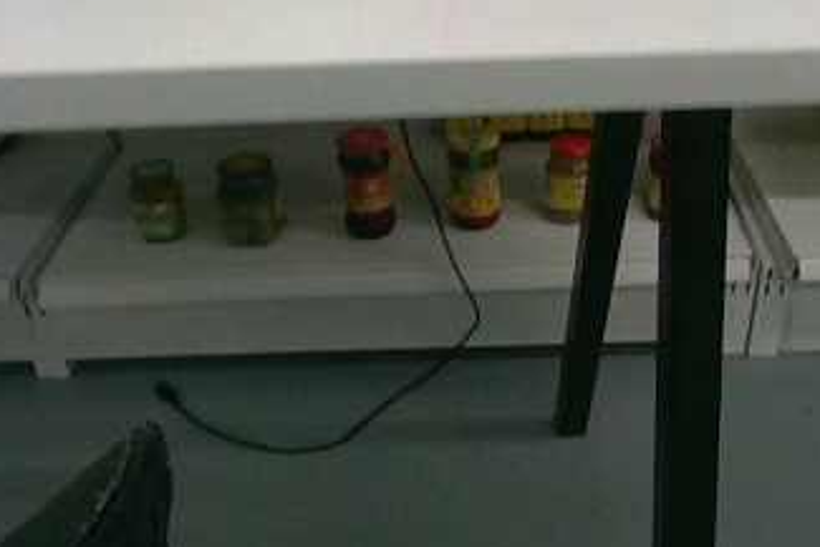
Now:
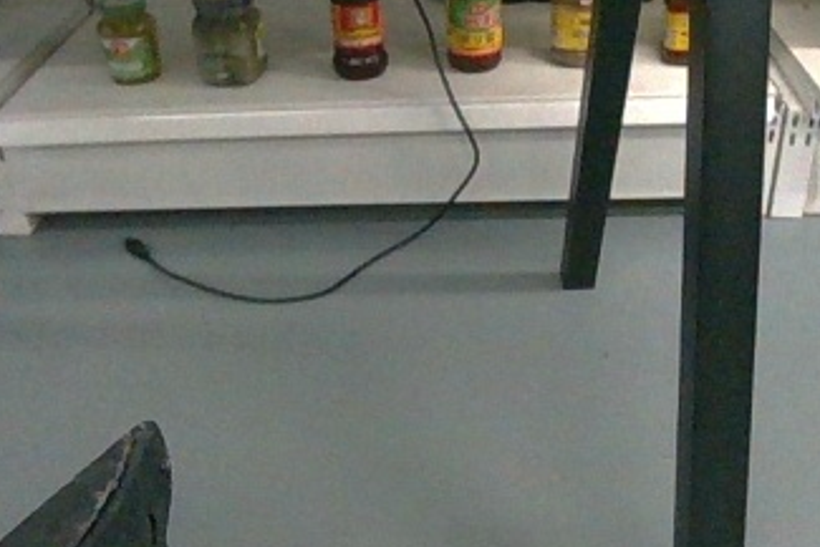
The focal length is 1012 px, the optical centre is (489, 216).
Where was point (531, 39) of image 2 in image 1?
[527, 189]
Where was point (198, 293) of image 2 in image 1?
[224, 442]
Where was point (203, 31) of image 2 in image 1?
[227, 200]
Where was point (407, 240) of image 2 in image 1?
[413, 386]
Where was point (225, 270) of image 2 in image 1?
[248, 417]
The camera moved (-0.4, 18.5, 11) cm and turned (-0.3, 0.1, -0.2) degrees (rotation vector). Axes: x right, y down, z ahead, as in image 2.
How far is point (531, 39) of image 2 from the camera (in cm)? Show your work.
Match in image 1: (527, 189)
Lens distortion: small
Without the rotation = (527, 189) rotated by (0.3, -0.1, 0.2) degrees = (525, 184)
Shift in y = 184 - 39 = 145 px
Pixels from centre = 184 - 216 = -32 px
Depth = (focal length * move down - pixels from centre * move ahead) / shift = (1012 * 18.5 - (-32) * 11) / 145 = (18722 - (-352)) / 145 = 19074 / 145 = 131.5 cm
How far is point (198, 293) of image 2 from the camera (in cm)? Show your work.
Match in image 1: (224, 442)
Lens distortion: small
Without the rotation = (224, 442) rotated by (0.3, -0.1, 0.2) degrees = (222, 436)
Shift in y = 436 - 293 = 143 px
Pixels from centre = 436 - 216 = 220 px
Depth = (focal length * move down - pixels from centre * move ahead) / shift = (1012 * 18.5 - 220 * 11) / 143 = (18722 - 2420) / 143 = 16302 / 143 = 114.0 cm
